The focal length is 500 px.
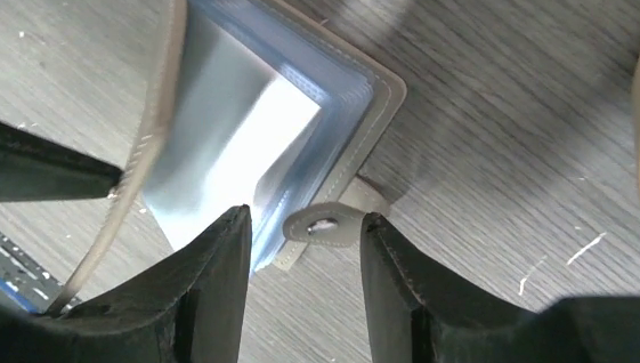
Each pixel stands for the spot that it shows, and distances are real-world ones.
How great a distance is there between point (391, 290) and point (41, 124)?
0.21 m

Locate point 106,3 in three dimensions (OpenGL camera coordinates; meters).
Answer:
(-0.079, 0.066, -0.178)

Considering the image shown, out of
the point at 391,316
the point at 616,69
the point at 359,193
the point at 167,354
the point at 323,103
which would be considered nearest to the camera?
the point at 167,354

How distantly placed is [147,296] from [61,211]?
0.22 meters

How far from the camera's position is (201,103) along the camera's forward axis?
0.17 m

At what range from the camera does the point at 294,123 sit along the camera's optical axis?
15.3cm

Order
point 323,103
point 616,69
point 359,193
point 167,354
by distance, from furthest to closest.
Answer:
point 359,193 → point 323,103 → point 616,69 → point 167,354

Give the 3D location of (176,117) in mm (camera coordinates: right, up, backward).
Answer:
(-51, 23, -174)

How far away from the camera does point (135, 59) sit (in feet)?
0.61

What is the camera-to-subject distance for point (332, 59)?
0.15m

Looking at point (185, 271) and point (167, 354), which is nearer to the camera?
point (167, 354)

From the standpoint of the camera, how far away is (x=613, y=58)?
120 millimetres

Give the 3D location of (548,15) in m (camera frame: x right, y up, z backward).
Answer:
(0.056, 0.041, -0.120)

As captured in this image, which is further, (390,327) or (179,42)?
(179,42)

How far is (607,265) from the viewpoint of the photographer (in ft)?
0.50

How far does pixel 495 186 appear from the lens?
152 millimetres

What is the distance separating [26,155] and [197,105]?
5.4 cm

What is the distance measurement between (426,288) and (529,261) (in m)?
0.09

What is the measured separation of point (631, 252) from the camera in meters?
0.14

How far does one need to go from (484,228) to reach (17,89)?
217 millimetres

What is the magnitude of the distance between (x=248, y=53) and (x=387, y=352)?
0.316 feet

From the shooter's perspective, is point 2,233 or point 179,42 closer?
point 179,42

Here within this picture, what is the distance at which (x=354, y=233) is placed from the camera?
173 millimetres
